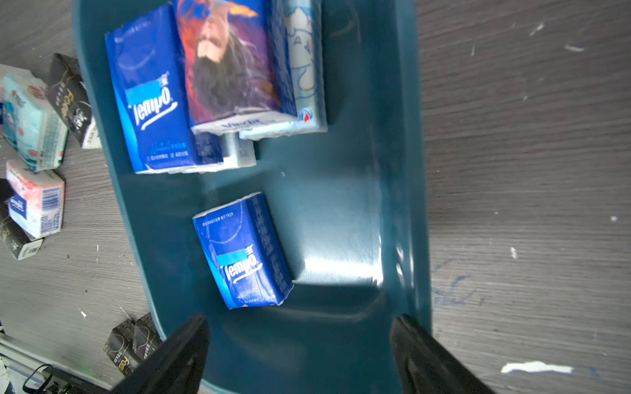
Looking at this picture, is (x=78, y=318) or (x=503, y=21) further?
(x=78, y=318)

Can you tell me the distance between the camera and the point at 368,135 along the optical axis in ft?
0.458

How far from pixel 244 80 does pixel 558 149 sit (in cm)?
15.7

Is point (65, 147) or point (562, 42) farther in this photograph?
point (65, 147)

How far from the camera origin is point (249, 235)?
0.490 feet

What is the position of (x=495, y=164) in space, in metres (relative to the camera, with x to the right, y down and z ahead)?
(0.105, -0.018, 0.122)

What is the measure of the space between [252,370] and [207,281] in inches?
2.67

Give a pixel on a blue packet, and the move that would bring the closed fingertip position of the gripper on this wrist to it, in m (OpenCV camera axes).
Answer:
[243,252], offset (-0.043, -0.016, 0.058)

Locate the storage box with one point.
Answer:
(395,170)

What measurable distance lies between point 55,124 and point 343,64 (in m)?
0.297

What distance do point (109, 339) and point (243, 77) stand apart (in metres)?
0.345

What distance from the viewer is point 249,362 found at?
155mm

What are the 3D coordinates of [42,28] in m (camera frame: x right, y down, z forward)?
(-0.276, -0.167, 0.232)

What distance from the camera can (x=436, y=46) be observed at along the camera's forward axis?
0.120 metres

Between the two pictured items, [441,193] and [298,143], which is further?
[298,143]

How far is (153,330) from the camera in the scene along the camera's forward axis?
24.4 centimetres

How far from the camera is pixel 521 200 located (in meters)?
0.121

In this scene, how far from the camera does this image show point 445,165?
13.0 centimetres

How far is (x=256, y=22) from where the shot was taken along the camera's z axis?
0.091m
